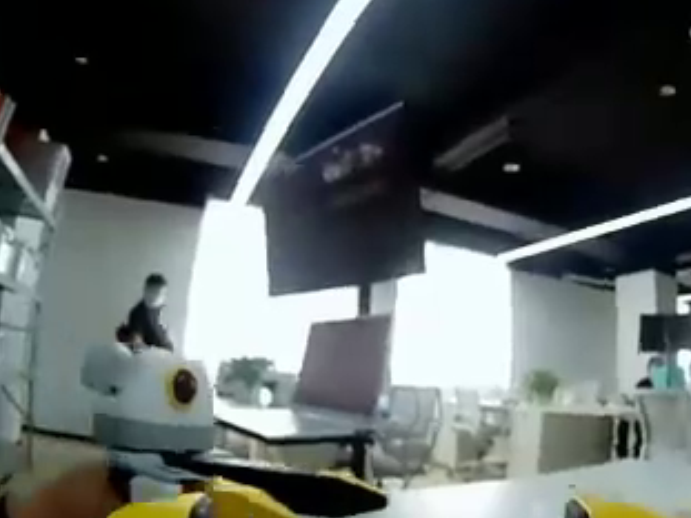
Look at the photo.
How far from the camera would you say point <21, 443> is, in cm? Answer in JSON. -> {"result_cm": 300.1}
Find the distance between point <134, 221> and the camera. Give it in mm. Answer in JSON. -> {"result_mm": 4966}
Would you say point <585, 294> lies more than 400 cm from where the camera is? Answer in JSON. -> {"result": true}
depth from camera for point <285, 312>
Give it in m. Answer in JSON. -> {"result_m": 5.197}
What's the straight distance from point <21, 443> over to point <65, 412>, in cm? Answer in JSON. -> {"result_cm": 107.0}
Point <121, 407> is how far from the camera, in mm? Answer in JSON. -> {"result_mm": 260}
